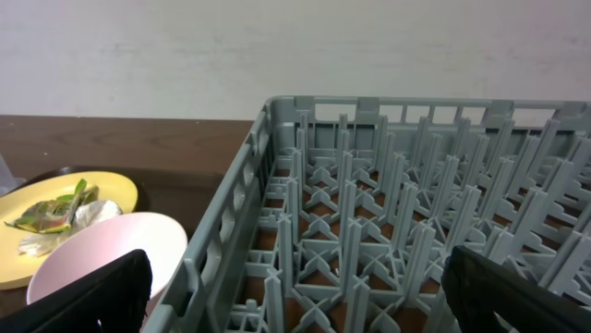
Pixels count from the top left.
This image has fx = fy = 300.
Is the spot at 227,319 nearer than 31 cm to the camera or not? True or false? true
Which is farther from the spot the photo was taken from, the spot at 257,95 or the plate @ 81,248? The spot at 257,95, by depth.
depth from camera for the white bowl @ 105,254 28.2 cm from the camera.
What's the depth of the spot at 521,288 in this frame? Estimated at 6.8 cm.
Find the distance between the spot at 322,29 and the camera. 52.2 cm.
